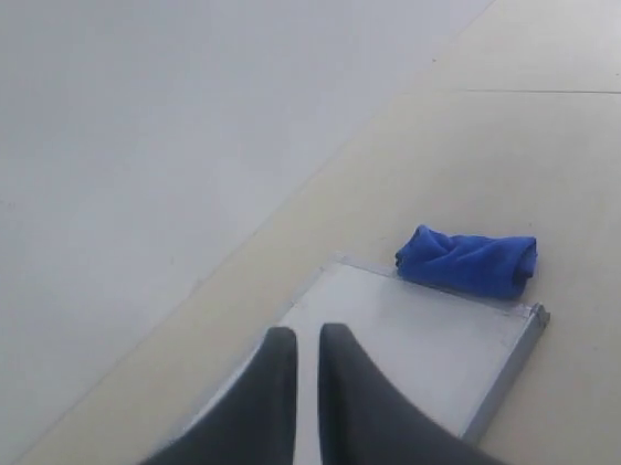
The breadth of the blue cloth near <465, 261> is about 0.069 m.
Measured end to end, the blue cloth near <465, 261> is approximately 0.157 m.
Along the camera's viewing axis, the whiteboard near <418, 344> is 0.594 m out.
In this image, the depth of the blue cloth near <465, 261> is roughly 0.617 m.
